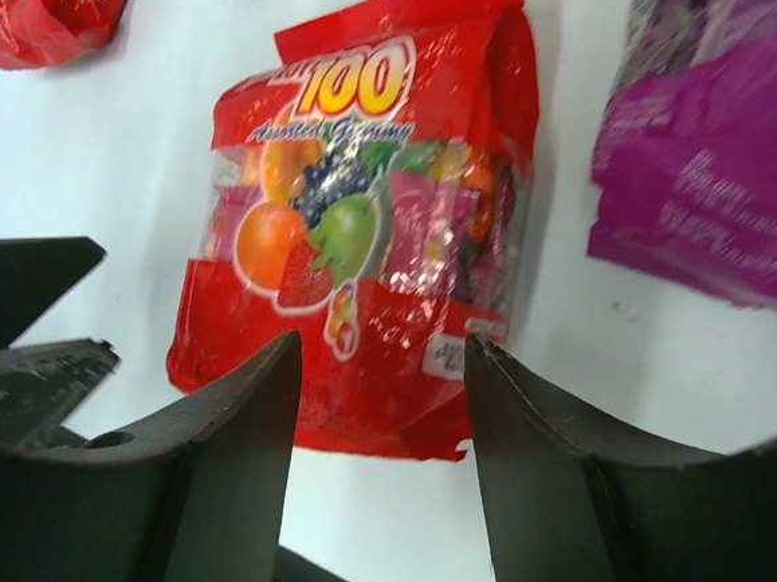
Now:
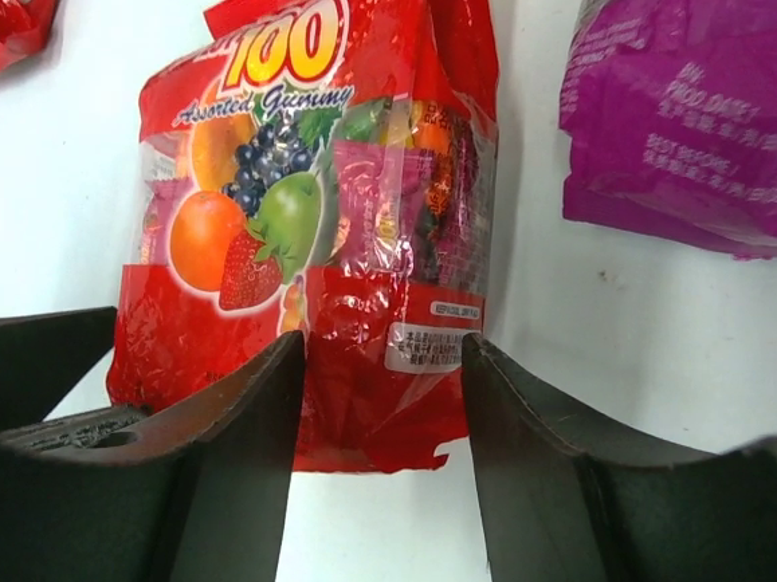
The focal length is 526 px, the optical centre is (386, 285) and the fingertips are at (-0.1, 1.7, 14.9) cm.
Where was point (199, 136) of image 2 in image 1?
[271, 153]
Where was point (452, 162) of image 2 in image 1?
[494, 201]
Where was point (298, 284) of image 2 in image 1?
[346, 291]
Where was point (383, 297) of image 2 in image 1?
[425, 311]
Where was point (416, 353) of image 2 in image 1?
[450, 361]
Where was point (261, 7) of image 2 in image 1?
[329, 38]
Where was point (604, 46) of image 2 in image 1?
[635, 115]
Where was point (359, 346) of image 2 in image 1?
[401, 350]
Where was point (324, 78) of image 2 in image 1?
[387, 114]
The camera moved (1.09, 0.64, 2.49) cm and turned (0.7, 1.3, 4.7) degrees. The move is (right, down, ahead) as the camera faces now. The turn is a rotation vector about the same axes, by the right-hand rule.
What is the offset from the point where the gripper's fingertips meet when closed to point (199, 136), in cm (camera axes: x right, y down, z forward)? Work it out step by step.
Match in image 1: (271, 153)
Lens distortion: small
Without the rotation = (271, 153) rotated by (-0.7, -1.3, -4.7) degrees = (249, 169)
Disparity in x = 249 − 199 = 50 px
Pixels from centre = 249 − 386 = -137 px
Depth = (focal length × move right − pixels from centre × move ahead) ÷ disparity = (526 × 1.09 − (-137) × 2.49) ÷ 50 = (573.34 − (-341.13)) ÷ 50 = 914.47 ÷ 50 = 18.3 cm
Right of the camera = (x − centre x) × depth ÷ focal length = (199 − 386) × 18.3 ÷ 526 = -6.5 cm
Down from the camera = (y − centre y) × depth ÷ focal length = (136 − 285) × 18.3 ÷ 526 = -5.2 cm
From the fingertips = (right, down, depth) − fingertips = (-6.5, -5.2, 18.3) − (-0.1, 1.7, 14.9) = (-6.4, -6.9, 3.4) cm
Between the fingers? no
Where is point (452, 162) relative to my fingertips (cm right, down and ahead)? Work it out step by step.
Match in image 1: (494, 201)
Lens distortion: small
Without the rotation = (494, 201) rotated by (-0.7, -1.3, -4.7) degrees = (475, 200)
Disparity in y = 200 − 162 = 38 px
Pixels from centre = 200 − 285 = -85 px
Depth = (focal length × move down − pixels from centre × move ahead) ÷ disparity = (526 × 0.64 − (-85) × 2.49) ÷ 38 = (336.64 − (-211.65)) ÷ 38 = 548.29 ÷ 38 = 14.4 cm
Right of the camera = (x − centre x) × depth ÷ focal length = (452 − 386) × 14.4 ÷ 526 = 1.8 cm
Down from the camera = (y − centre y) × depth ÷ focal length = (162 − 285) × 14.4 ÷ 526 = -3.4 cm
From the fingertips = (right, down, depth) − fingertips = (1.8, -3.4, 14.4) − (-0.1, 1.7, 14.9) = (1.9, -5.1, -0.5) cm
Between the fingers? no
